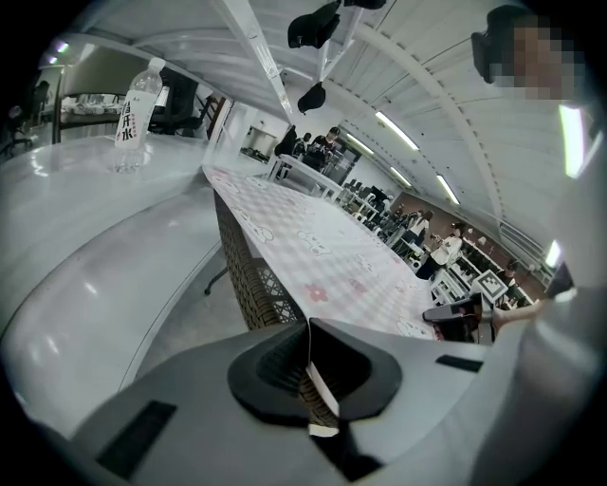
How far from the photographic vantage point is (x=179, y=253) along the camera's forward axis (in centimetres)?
55.3

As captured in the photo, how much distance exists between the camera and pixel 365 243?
1.748 ft

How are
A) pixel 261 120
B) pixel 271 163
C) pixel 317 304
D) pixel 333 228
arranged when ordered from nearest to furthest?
pixel 317 304, pixel 333 228, pixel 271 163, pixel 261 120

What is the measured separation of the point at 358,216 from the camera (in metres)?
3.89

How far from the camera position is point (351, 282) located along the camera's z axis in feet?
0.86

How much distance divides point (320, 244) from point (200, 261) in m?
0.61

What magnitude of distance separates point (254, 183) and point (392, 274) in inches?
20.82

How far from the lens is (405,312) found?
0.26 metres

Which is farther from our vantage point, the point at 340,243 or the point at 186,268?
the point at 186,268

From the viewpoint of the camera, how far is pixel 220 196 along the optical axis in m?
0.23

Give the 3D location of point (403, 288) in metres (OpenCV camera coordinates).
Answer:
(0.302, 0.131, 0.381)

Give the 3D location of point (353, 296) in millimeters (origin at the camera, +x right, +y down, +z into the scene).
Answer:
(82, 87, 228)

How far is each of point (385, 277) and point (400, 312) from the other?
0.13 metres

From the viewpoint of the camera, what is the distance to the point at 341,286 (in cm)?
23.6

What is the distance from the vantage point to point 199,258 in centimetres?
61.3

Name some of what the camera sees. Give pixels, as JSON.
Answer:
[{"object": "wicker-sided table", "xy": [249, 276]}, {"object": "water bottle", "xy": [136, 114]}]

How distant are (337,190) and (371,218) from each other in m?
3.05

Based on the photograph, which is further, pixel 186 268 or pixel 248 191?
pixel 186 268
